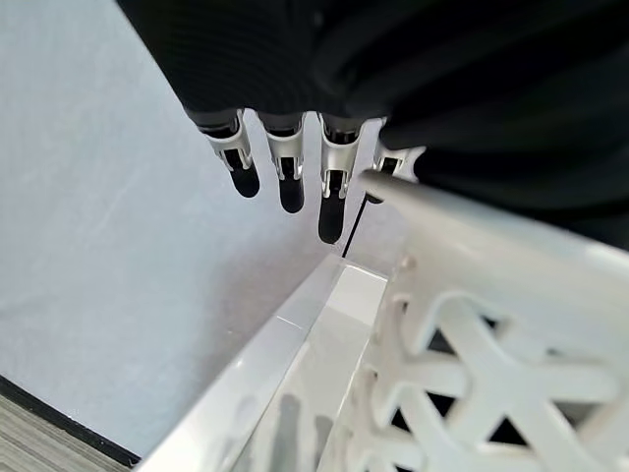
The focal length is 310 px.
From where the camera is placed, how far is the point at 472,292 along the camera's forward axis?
0.235 ft

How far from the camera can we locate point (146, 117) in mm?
558

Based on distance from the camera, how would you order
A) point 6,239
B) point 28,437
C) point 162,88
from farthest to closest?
point 28,437
point 6,239
point 162,88

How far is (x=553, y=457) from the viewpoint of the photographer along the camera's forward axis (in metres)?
0.061

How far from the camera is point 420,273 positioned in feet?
0.273

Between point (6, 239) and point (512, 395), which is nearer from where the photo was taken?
point (512, 395)

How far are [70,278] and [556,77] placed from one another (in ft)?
2.756

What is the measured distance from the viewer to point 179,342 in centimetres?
63.5

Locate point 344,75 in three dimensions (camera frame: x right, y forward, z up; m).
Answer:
(0.005, 0.068, 0.040)

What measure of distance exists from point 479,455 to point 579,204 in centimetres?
6.1

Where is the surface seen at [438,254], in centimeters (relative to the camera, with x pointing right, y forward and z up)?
(3.0, 7.7, 0.0)

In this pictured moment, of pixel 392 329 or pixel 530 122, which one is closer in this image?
pixel 530 122

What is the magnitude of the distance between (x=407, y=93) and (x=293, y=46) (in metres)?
0.027

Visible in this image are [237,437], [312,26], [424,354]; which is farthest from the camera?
[237,437]

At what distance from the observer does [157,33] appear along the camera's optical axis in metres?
0.071

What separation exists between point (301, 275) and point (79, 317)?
517 mm

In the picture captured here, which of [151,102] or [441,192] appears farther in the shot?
[151,102]

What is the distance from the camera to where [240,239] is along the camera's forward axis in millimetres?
566

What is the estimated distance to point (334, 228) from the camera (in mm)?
163

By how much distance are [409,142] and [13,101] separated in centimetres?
88.3

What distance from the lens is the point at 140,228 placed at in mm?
603

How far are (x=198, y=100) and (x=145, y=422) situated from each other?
821mm

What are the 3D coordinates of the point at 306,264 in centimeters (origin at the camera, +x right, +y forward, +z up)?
(-2.6, 55.0, -1.7)
